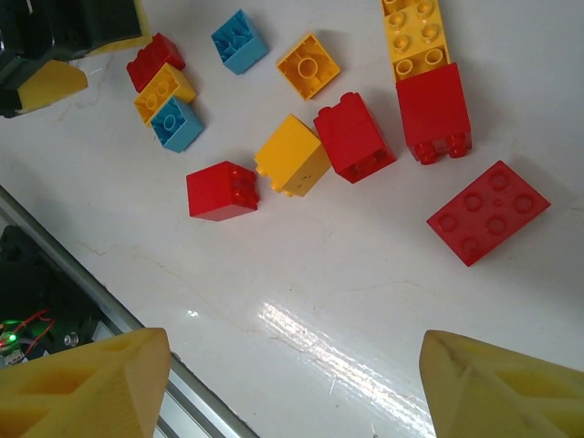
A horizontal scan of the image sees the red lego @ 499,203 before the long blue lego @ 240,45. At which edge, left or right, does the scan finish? Left
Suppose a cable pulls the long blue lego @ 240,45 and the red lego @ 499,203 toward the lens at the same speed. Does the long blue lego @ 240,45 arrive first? No
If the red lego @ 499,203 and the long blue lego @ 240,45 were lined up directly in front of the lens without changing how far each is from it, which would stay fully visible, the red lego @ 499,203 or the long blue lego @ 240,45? The red lego
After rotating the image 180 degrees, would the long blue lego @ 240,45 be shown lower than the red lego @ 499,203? Yes
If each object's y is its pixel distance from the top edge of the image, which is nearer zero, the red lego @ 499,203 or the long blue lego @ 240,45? The long blue lego
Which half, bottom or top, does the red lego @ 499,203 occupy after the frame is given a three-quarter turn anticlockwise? Bottom
